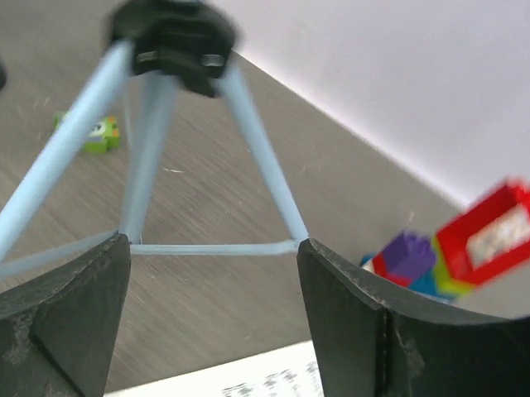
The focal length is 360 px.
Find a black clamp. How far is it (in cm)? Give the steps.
Location: (181, 35)
Edges: (111, 20), (229, 56)
Apparent size = √((229 - 111)² + (56 - 20)²) = 123 px
Physical size ≈ 5.4 cm
Distance = focal length · physical size / apparent size = 360 · 5.4 / 123 = 15.8 cm
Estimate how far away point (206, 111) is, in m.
0.542
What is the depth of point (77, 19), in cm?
60.4
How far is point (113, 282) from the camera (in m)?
0.127
